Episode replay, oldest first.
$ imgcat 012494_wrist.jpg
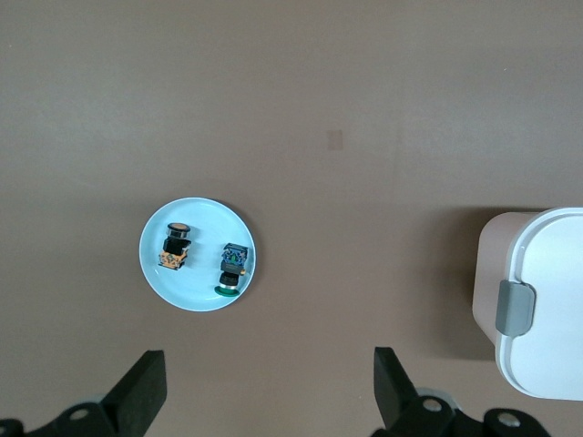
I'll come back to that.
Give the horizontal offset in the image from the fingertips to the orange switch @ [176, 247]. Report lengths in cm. Left by 17.2 centimetres
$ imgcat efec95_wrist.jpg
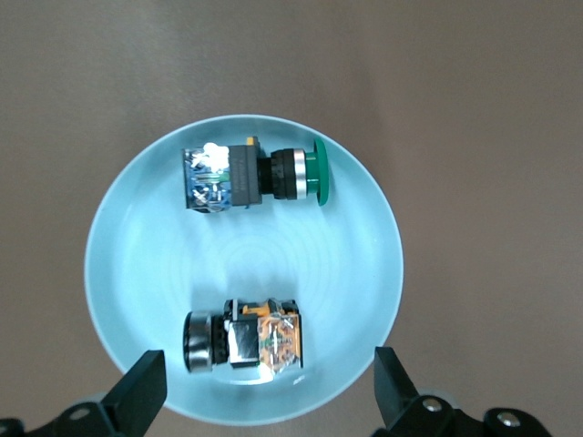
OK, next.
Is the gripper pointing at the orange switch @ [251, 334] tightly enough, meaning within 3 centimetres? Yep
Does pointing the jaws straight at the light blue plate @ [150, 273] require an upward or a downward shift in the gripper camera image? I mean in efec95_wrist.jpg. Up
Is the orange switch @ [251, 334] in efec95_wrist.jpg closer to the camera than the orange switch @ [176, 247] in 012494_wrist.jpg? Yep
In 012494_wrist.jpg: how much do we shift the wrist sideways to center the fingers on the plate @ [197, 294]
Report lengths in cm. Left by 15.0 centimetres
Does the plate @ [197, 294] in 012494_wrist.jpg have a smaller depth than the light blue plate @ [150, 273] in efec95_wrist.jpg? Nope
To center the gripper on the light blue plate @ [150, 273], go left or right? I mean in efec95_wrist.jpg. Left
